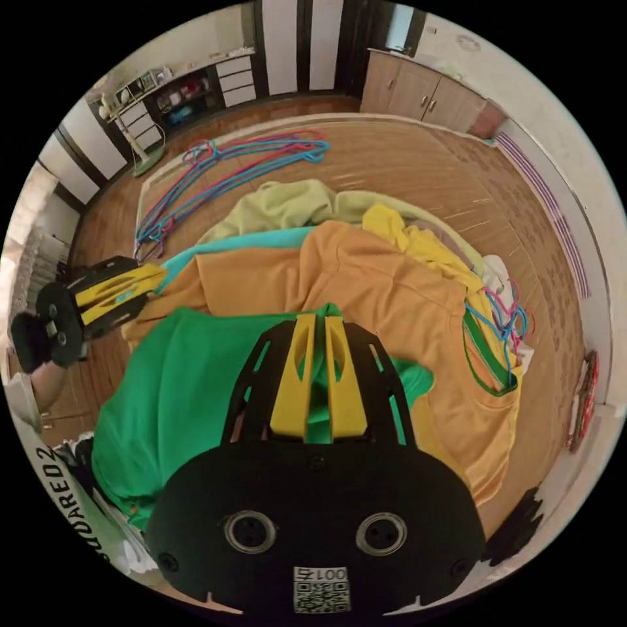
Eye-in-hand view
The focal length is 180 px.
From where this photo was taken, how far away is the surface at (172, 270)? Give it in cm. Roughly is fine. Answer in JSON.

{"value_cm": 20}

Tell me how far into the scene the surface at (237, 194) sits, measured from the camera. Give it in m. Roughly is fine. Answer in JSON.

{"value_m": 0.28}

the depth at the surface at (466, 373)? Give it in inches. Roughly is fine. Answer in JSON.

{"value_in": 8}

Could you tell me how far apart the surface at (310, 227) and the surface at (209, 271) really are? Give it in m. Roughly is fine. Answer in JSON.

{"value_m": 0.14}

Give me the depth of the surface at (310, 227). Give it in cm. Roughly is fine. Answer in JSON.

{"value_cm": 22}

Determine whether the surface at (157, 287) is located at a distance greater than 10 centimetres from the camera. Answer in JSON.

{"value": true}

